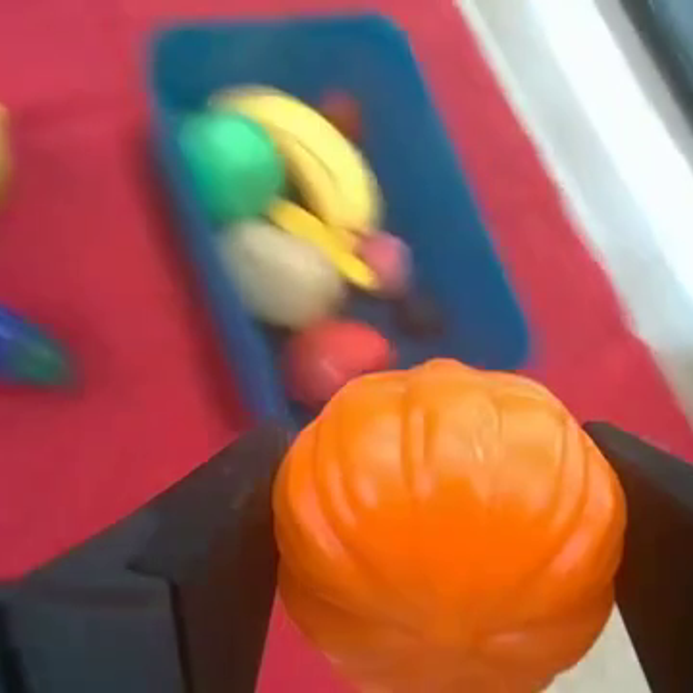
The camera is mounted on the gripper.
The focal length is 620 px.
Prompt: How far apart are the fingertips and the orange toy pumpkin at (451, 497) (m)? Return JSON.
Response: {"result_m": 0.030}

